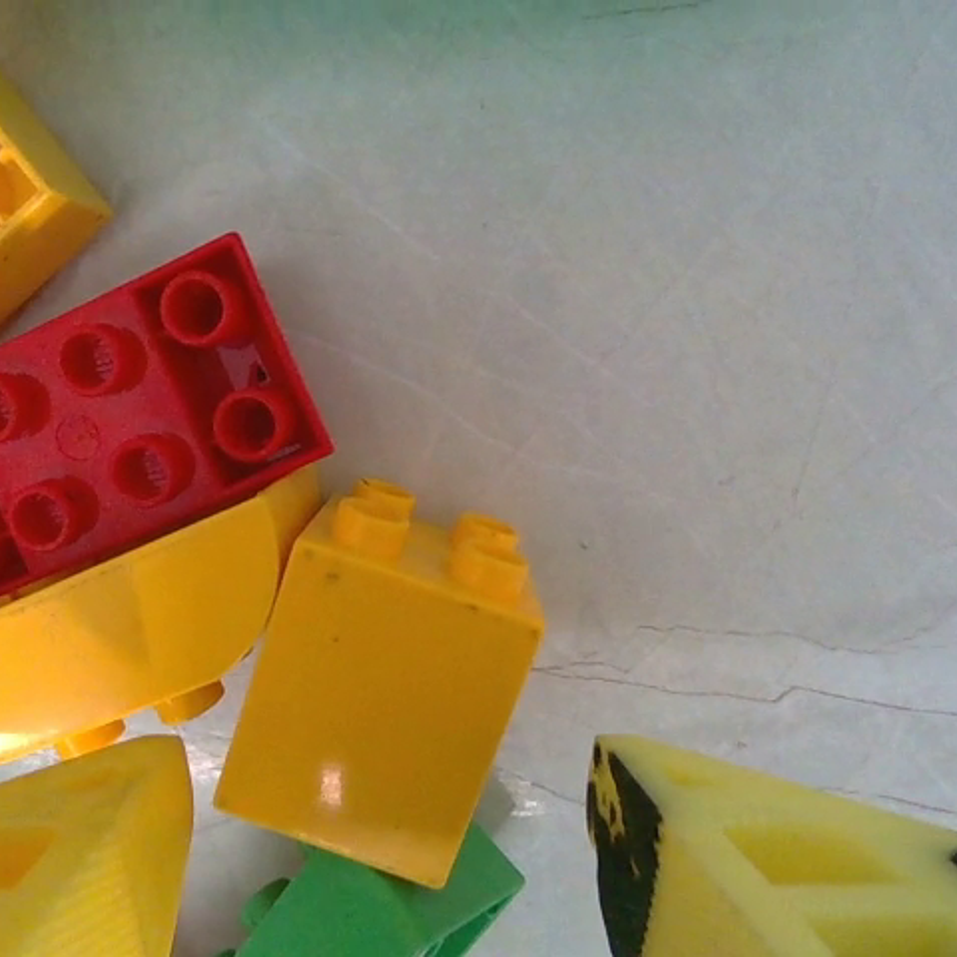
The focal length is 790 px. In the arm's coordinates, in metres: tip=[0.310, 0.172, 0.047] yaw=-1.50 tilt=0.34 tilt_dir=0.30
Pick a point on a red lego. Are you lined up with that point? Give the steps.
Red lego: at (148, 409)
Spot straight below the gripper: (390, 759)
Error right in the image ≈ -0.032 m
Error up in the image ≈ 0.043 m
Image right, in the arm's axes = (cos(yaw), sin(yaw)) = (cos(-1.50), sin(-1.50)) = (0.071, -0.997)
Image up, in the arm's axes = (-sin(yaw), cos(yaw)) = (0.997, 0.071)
Move = error right * image right + error up * image up = -0.032 * (0.071, -0.997) + 0.043 * (0.997, 0.071) = (0.041, 0.035) m
Goal = tip + move = (0.310, 0.172) + (0.041, 0.035) = (0.351, 0.207) m
Length of the move = sqrt(0.041^2 + 0.035^2) = 0.054 m
Lined up (within 0.02 m)? 0.054 >= 0.02, so no
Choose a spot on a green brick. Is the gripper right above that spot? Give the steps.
Green brick: at (341, 908)
Spot straight below the gripper: (390, 759)
Error right in the image ≈ -0.007 m
Error up in the image ≈ -0.022 m
Image right, in the arm's axes = (cos(yaw), sin(yaw)) = (cos(-1.50), sin(-1.50)) = (0.071, -0.997)
Image up, in the arm's axes = (-sin(yaw), cos(yaw)) = (0.997, 0.071)
Move = error right * image right + error up * image up = -0.007 * (0.071, -0.997) + (-0.022) * (0.997, 0.071) = (-0.022, 0.005) m
Goal = tip + move = (0.310, 0.172) + (-0.022, 0.005) = (0.288, 0.177) m
Length of the move = sqrt((-0.022)^2 + 0.005^2) = 0.023 m
Lined up (within 0.02 m)? 0.023 >= 0.02, so no
